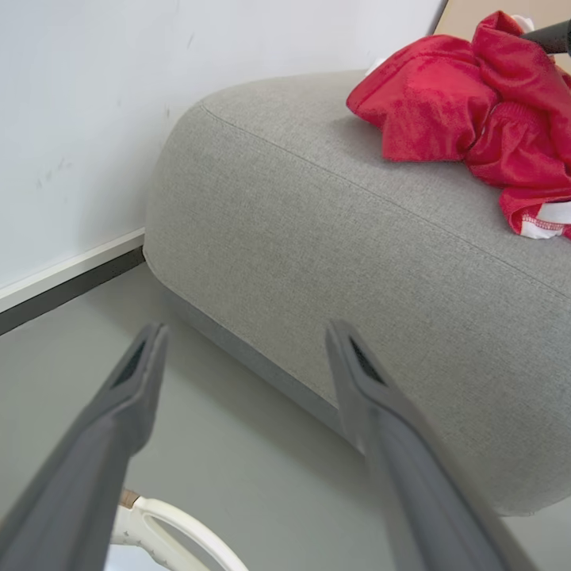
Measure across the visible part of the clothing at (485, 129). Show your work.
Actual size ≈ 20.3 cm
Edges: (422, 39), (560, 235)
Size in pixels = sqrt((560 - 422)^2 + (235 - 39)^2) = 240 px
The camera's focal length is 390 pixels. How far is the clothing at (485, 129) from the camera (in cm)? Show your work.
Distance = focal length * actual size / size in pixels = 390 * 20.3 / 240 = 33.0 cm
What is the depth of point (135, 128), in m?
0.527
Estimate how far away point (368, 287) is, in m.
0.347
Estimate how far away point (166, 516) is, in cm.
26.0
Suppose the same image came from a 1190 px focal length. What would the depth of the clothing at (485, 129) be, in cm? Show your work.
Distance = focal length * actual size / size in pixels = 1190 * 20.3 / 240 = 100.7 cm
